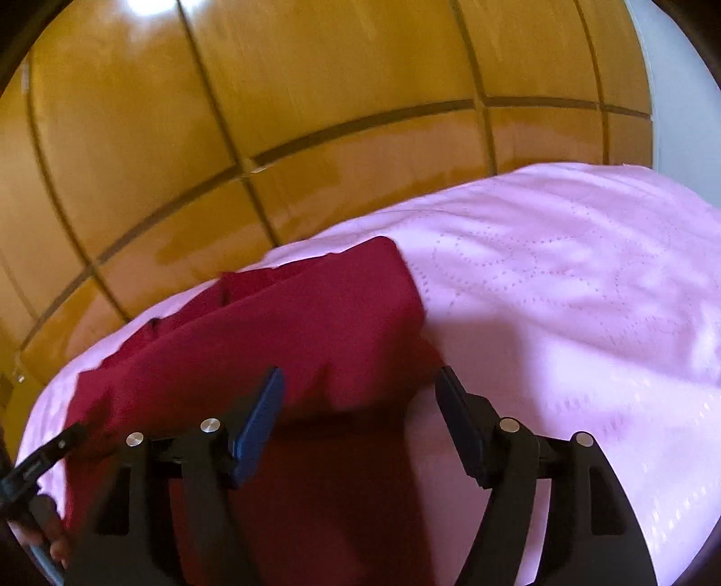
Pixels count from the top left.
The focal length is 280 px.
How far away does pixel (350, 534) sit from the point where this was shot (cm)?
9.7cm
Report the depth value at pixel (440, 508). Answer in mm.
102mm
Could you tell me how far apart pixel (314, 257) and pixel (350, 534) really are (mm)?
255mm
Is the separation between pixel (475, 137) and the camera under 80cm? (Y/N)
Y
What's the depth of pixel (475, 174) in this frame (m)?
0.425m
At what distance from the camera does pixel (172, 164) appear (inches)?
12.5in
